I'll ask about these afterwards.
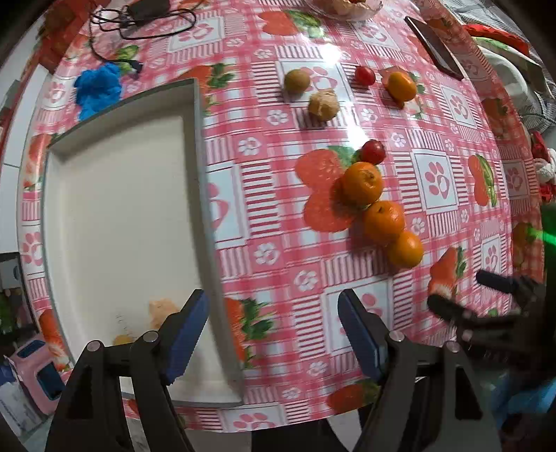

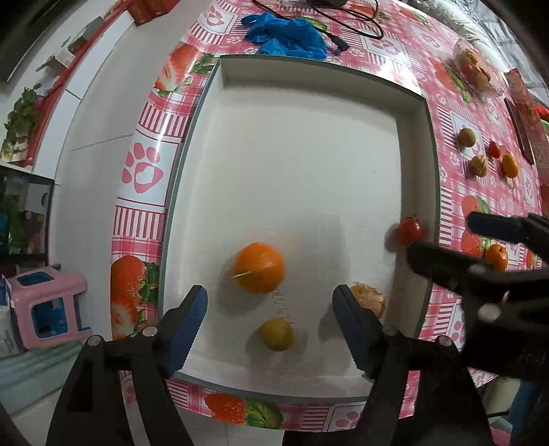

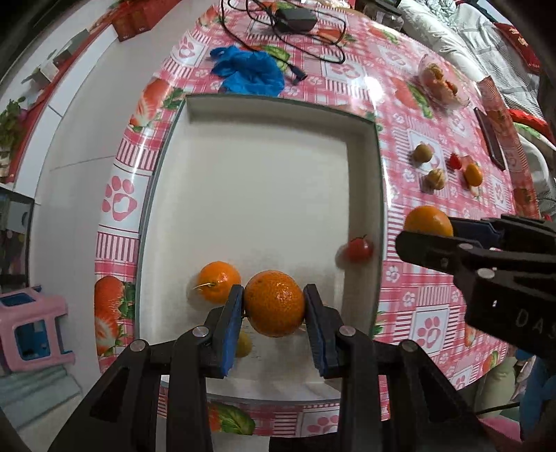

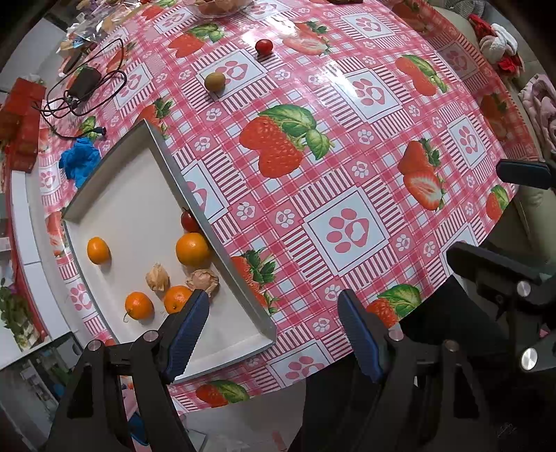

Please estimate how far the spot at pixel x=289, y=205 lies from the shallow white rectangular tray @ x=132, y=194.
About 19.8 centimetres.
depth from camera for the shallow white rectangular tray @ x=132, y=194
Around 22.7 centimetres.
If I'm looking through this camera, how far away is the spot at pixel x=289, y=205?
Roughly 22.5 centimetres.
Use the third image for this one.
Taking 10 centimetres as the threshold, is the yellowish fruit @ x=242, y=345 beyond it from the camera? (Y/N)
Y
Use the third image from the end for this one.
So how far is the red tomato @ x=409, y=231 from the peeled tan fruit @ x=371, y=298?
Around 6.4 centimetres, point to point.
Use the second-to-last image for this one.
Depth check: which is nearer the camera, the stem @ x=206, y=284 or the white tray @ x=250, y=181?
The stem is nearer the lens.
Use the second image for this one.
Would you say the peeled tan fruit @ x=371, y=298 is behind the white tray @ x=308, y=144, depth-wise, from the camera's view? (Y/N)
N
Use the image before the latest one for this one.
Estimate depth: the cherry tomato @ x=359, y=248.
Somewhere near 18.2 centimetres.
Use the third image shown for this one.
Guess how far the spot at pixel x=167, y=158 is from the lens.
17.5 centimetres from the camera.
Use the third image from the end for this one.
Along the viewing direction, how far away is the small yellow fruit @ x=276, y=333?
Its depth is about 14.0 centimetres.
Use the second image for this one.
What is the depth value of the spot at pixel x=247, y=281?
The camera is 13.8 centimetres from the spot at pixel x=247, y=281.
